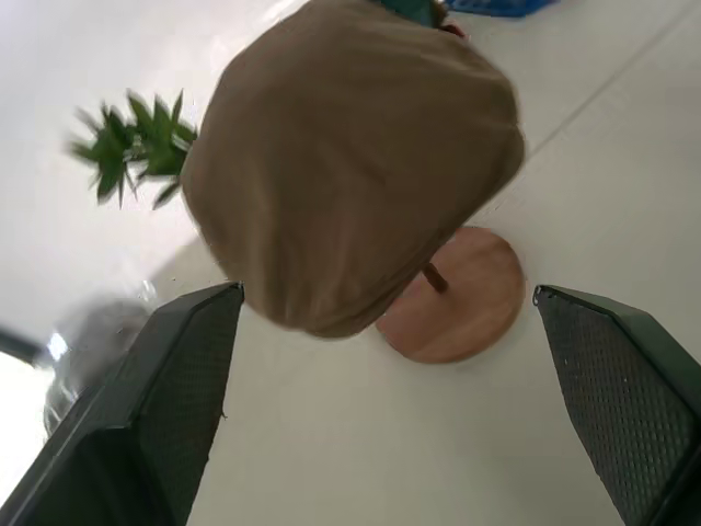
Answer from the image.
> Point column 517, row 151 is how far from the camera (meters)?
0.189 meters.
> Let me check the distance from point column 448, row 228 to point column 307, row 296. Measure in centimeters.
7.3 centimeters.
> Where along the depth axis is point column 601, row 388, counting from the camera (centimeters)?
7.9 centimeters.
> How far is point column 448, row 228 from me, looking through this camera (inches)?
7.3 inches.
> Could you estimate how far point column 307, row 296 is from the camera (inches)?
8.2 inches.
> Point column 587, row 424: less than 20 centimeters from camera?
Yes.
